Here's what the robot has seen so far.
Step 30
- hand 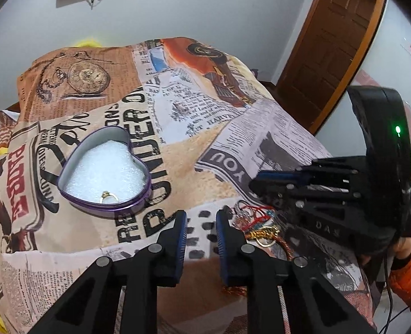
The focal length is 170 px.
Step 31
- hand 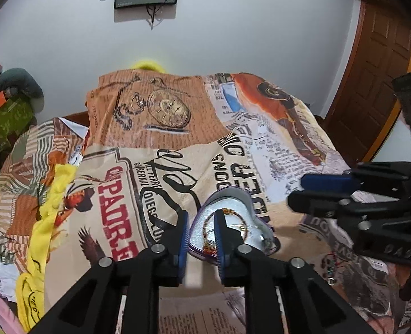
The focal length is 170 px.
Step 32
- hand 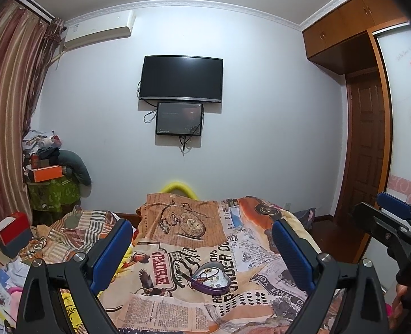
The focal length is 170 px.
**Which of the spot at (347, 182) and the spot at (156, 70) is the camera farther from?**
the spot at (347, 182)

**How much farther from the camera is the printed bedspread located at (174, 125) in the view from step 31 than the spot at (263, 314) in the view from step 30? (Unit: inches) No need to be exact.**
16 inches

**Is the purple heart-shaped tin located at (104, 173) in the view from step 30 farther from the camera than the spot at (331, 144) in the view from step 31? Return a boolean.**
false

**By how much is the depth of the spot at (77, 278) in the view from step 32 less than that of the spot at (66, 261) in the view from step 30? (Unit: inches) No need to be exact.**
2 inches

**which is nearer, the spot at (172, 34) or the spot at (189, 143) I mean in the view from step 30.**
the spot at (189, 143)

